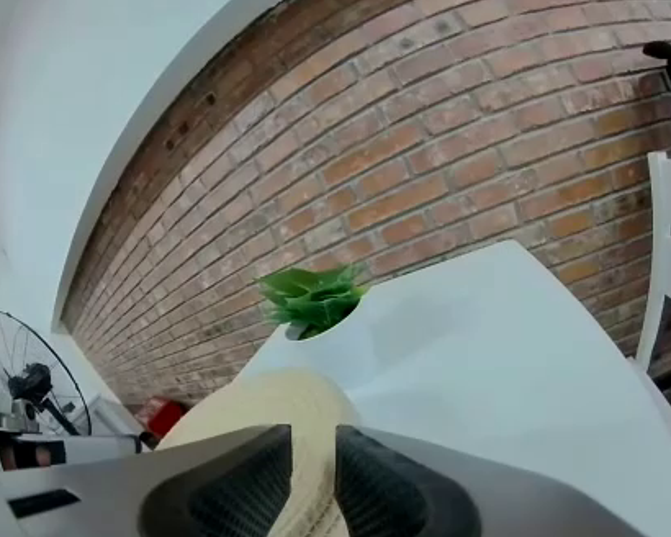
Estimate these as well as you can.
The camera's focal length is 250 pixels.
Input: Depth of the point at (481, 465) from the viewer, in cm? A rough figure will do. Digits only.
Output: 6
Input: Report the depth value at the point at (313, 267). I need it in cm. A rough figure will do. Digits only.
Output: 66
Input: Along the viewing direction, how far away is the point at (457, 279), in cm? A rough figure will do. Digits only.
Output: 44
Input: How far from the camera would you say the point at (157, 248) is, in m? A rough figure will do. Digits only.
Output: 0.80
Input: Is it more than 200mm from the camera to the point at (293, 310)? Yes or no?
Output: yes
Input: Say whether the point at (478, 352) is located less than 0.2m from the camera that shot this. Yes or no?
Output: no
